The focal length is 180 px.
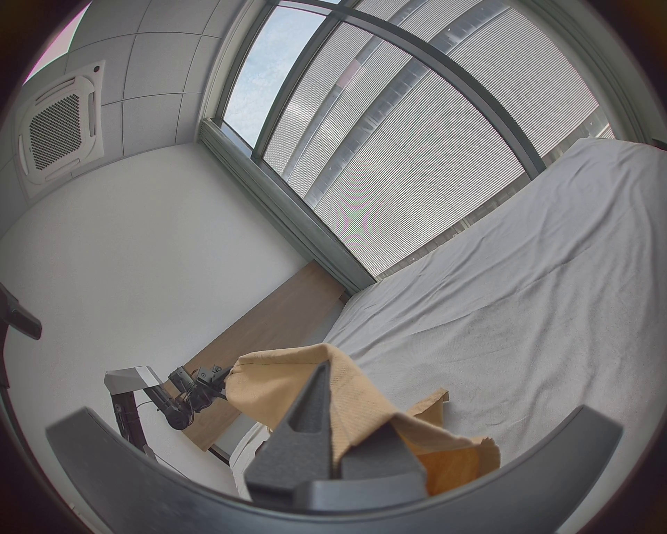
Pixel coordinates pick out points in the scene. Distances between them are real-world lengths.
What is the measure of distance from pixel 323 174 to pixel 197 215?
1.09 meters

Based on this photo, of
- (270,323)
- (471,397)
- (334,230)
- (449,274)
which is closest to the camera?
(471,397)

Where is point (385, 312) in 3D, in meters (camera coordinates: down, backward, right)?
(0.222, -0.859, 0.258)

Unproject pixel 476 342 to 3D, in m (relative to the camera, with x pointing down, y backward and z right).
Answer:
(0.176, -0.335, 0.338)

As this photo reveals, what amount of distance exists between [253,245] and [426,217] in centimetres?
132.7

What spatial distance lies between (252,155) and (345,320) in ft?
5.80

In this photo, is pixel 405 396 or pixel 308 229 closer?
pixel 405 396

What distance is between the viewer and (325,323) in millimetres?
1322

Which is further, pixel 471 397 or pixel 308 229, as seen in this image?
pixel 308 229

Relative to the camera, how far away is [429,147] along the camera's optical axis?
896 mm

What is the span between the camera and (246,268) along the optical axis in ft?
4.18

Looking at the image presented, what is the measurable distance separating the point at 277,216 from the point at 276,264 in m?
0.44

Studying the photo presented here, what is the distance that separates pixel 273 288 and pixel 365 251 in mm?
792

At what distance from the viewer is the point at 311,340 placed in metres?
1.19

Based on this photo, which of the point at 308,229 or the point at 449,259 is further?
the point at 308,229

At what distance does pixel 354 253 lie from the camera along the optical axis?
60.38 inches

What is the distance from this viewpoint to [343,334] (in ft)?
3.28

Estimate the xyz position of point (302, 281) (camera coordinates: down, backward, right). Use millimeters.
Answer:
(109, -1421, -241)

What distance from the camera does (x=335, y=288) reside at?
1543 millimetres

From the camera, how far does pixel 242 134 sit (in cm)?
157.3

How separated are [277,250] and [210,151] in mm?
1586

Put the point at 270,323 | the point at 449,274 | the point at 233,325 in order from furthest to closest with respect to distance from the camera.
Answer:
the point at 270,323, the point at 233,325, the point at 449,274

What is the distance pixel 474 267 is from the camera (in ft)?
1.84
